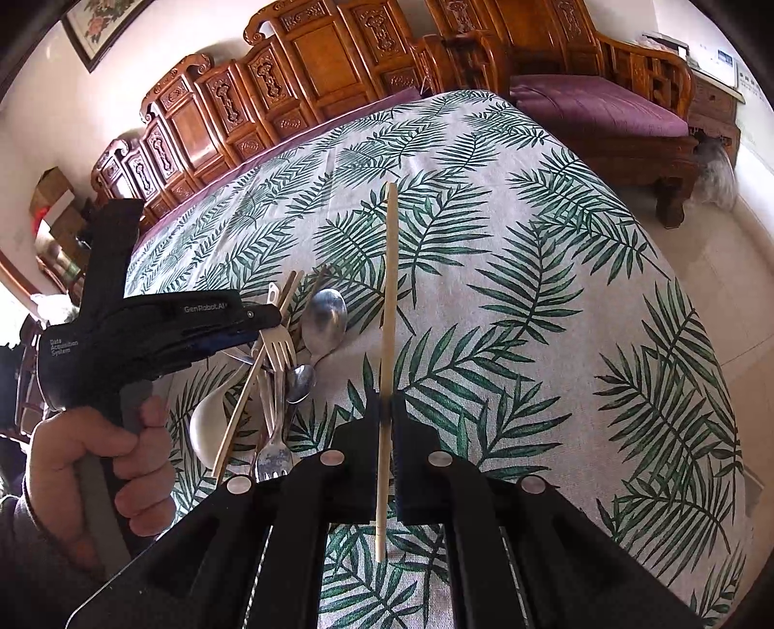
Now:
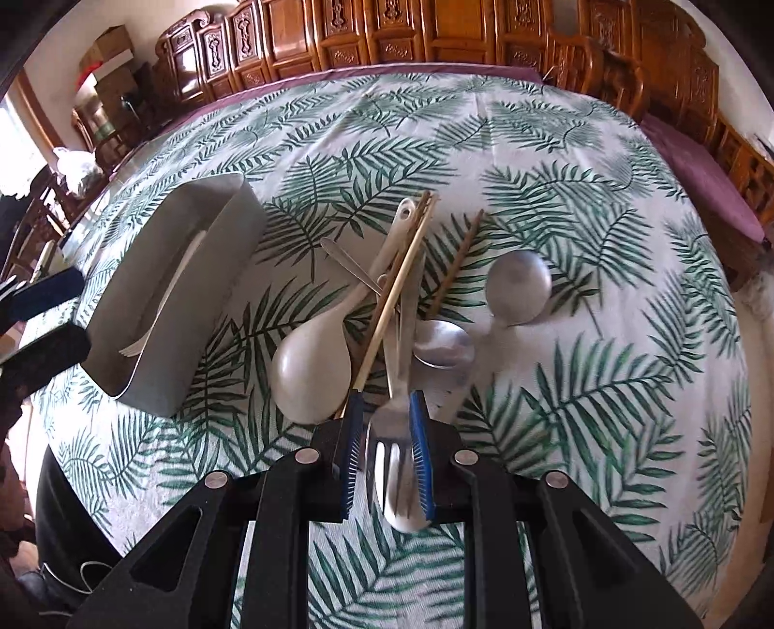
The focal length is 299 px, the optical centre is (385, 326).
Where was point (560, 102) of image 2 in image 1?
[409, 116]
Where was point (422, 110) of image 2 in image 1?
[283, 190]
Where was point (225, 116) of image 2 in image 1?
[157, 243]
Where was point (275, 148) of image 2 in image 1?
[187, 268]
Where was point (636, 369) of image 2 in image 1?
[464, 348]
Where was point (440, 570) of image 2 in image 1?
hidden
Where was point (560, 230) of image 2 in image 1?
[376, 250]
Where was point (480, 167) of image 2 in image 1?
[316, 226]
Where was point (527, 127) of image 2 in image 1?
[367, 161]
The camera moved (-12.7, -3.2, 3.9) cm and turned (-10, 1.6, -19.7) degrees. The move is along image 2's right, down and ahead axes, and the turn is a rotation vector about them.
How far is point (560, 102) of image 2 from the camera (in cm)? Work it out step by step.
In image 1: (409, 116)
Lens distortion: too large to triangulate
Estimated depth ≈ 32.7 cm
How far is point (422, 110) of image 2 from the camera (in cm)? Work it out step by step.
In image 1: (283, 190)
Lens distortion: too large to triangulate
Estimated depth ≈ 32.4 cm
